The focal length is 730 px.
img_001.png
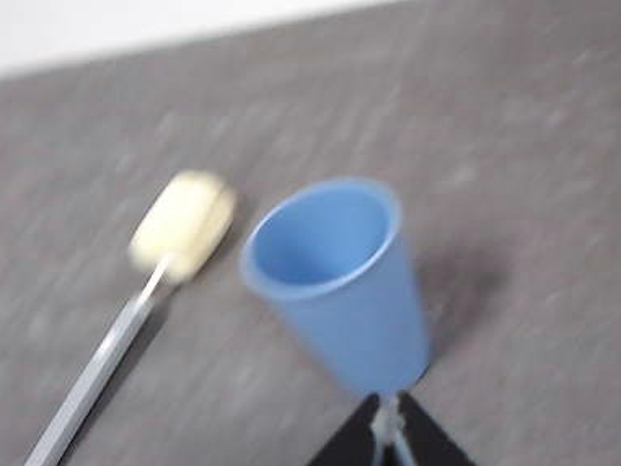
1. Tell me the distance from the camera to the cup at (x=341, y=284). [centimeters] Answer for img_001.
Maybe 33.3 cm.
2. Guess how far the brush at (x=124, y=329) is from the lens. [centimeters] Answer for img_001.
Estimated at 50.9 cm.
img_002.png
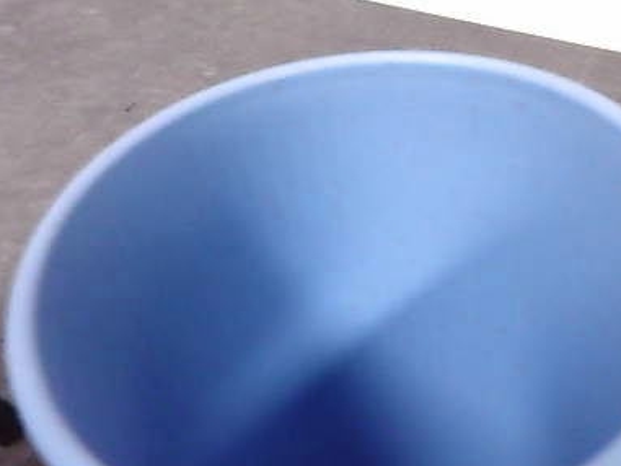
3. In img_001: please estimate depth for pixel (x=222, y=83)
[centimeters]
It's about 79.0 cm away.
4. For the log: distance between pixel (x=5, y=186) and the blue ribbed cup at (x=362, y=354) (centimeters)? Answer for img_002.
roughly 52.8 cm
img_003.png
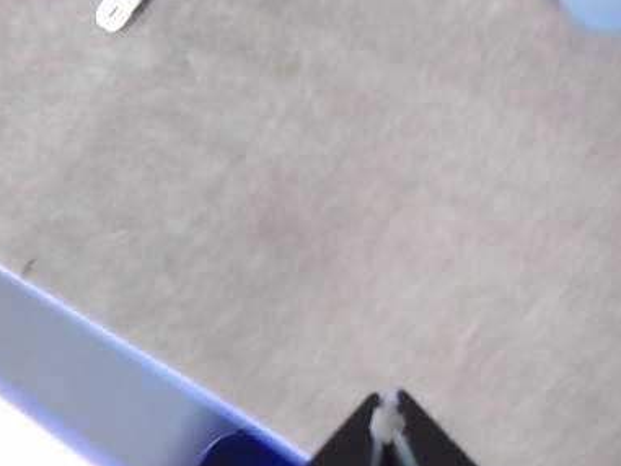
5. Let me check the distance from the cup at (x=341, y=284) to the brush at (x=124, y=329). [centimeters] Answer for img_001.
Somewhere around 22.8 cm.
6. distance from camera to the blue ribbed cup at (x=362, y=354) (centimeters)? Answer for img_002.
It's about 13.7 cm away.
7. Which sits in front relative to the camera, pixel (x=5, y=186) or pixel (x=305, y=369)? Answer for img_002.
Pixel (x=305, y=369) is nearer.
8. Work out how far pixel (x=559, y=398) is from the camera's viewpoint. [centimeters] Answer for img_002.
Approximately 11.5 cm.
